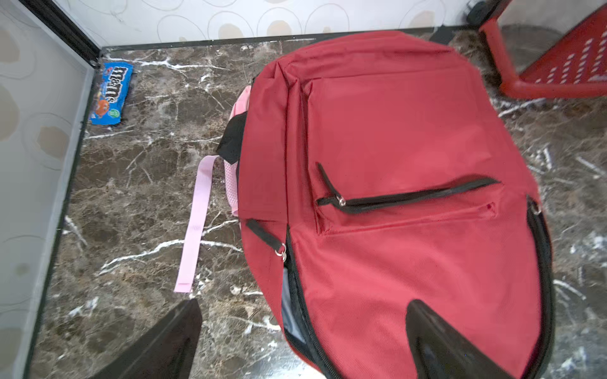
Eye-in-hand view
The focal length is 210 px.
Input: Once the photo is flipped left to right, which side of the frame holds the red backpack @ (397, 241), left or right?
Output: Left.
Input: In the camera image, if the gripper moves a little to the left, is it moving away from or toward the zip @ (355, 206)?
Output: Away from.
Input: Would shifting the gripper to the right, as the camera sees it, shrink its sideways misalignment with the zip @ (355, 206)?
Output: Yes.
